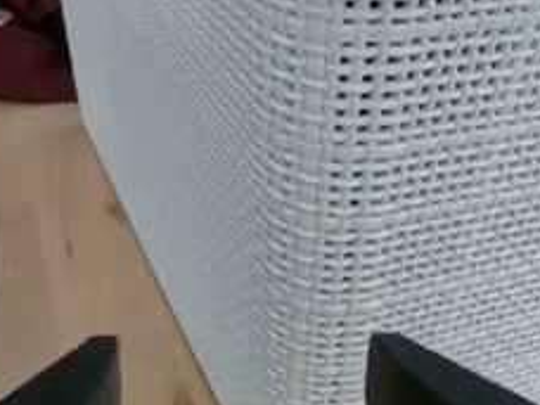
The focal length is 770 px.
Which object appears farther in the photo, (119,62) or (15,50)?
(15,50)

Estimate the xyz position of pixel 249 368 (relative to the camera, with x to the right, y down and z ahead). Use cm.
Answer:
(-0.7, 5.1, 23.7)

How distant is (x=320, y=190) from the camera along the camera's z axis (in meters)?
0.177

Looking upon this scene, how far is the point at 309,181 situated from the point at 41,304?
0.199 meters

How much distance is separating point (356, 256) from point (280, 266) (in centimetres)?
1.9

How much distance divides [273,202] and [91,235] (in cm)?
21.7

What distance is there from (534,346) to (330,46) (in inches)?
5.11

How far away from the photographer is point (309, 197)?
179 mm

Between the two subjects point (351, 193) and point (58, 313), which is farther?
point (58, 313)

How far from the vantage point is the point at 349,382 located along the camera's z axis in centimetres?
21.6

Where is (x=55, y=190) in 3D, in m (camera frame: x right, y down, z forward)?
(-0.120, -0.007, 0.420)

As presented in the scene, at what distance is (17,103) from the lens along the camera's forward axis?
0.514 m

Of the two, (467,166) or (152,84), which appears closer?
(467,166)

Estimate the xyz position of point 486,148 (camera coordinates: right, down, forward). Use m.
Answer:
(0.050, -0.012, 0.187)

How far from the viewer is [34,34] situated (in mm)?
548

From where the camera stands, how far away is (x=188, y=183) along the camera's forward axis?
25.8 cm

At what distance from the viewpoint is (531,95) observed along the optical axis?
0.601 ft

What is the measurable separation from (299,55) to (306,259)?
5.1 centimetres

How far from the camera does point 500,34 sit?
17.0 cm

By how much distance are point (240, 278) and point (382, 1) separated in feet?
0.317

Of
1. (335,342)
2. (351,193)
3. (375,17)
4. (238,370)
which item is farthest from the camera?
(238,370)

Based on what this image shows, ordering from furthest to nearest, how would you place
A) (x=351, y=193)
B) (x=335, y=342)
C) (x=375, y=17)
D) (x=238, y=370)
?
(x=238, y=370) → (x=335, y=342) → (x=351, y=193) → (x=375, y=17)

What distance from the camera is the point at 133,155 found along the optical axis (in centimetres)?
33.9
